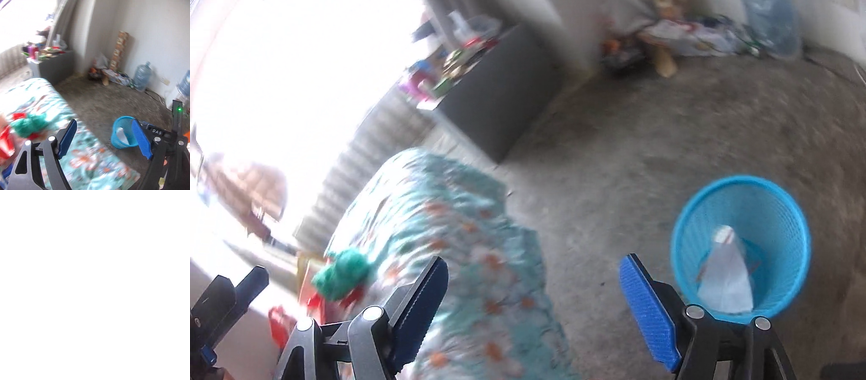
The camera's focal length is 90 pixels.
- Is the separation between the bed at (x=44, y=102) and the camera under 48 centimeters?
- yes
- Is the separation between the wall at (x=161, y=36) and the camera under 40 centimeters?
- no
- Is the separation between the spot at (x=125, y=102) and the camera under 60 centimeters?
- no
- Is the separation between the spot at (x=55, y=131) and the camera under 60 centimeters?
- yes
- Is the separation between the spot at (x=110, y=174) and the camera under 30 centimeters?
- yes
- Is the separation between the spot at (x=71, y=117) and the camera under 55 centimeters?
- yes
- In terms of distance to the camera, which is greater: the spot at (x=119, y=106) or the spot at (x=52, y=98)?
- the spot at (x=119, y=106)
